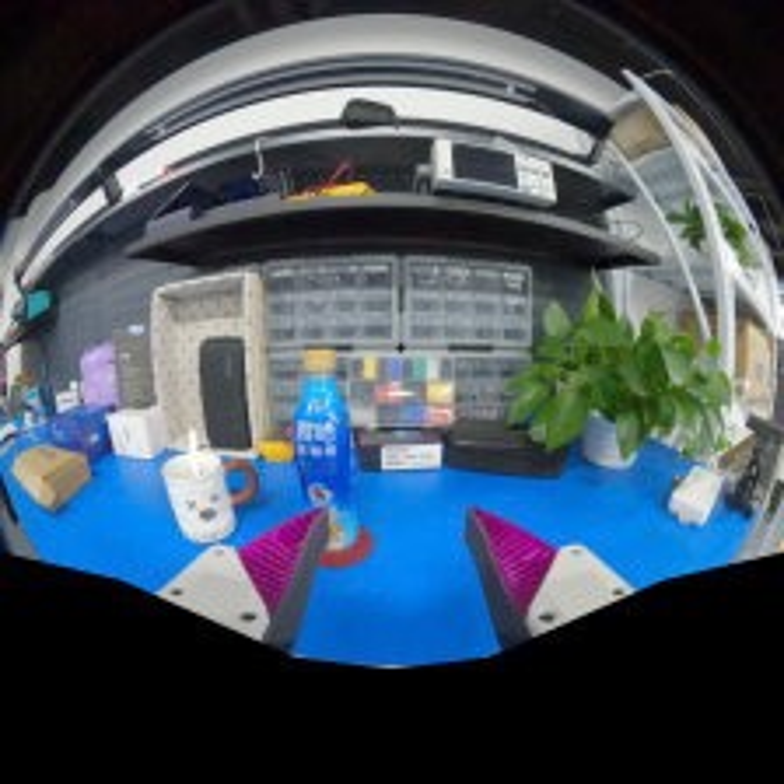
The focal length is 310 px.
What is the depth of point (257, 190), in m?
0.54
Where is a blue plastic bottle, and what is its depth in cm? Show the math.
Position in the image: (323, 435)
Edges: (295, 452), (351, 447)
Size in pixels = sqrt((351 - 295)^2 + (452 - 447)^2) = 56 px
True size: about 5.3 cm
Depth = focal length * true size / size in pixels = 310 * 5.3 / 56 = 29.3 cm
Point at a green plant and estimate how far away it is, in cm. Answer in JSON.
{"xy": [652, 383], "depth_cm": 30.1}
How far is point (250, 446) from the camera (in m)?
0.54
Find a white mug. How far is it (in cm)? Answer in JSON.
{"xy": [201, 505], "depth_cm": 27.0}
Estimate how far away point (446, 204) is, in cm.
41.6
